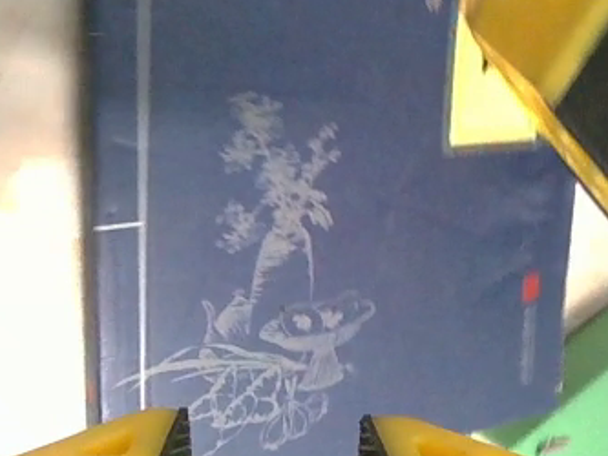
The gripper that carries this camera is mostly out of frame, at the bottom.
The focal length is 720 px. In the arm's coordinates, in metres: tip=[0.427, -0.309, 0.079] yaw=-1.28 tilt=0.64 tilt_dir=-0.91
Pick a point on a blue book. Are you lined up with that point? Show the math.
Blue book: at (302, 199)
Spot straight below the gripper: (118, 314)
Offset right in the picture ≈ 0.041 m
Offset up in the picture ≈ 0.017 m
Picture right, in the arm's axes = (cos(yaw), sin(yaw)) = (cos(-1.28), sin(-1.28)) = (0.287, -0.958)
Picture up, in the arm's axes = (-sin(yaw), cos(yaw)) = (0.958, 0.287)
Move = offset right × picture right + offset up × picture up = 0.041 × (0.287, -0.958) + 0.017 × (0.958, 0.287) = (0.028, -0.034) m
Goal = tip + move = (0.427, -0.309) + (0.028, -0.034) = (0.455, -0.343) m
Distance to move = √(0.028² + (-0.034)²) = 0.044 m
Lined up (within 0.02 m)? 0.044 ≥ 0.02, so no
